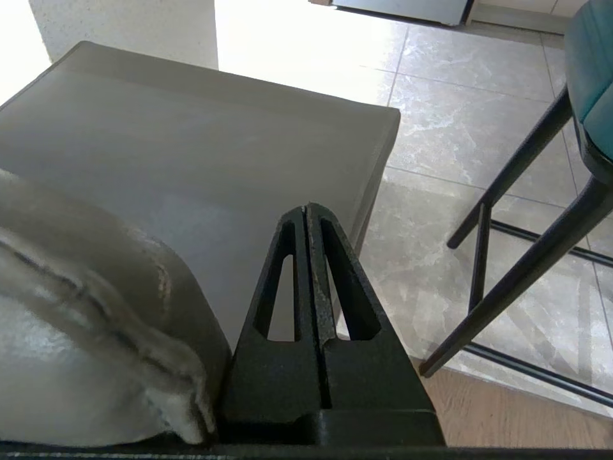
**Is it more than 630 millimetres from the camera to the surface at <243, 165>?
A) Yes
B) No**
B

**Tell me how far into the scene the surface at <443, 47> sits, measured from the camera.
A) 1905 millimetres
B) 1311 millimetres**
A

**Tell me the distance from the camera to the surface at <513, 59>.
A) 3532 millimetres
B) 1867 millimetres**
B

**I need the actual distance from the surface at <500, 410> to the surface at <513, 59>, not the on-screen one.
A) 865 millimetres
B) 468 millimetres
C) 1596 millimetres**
C

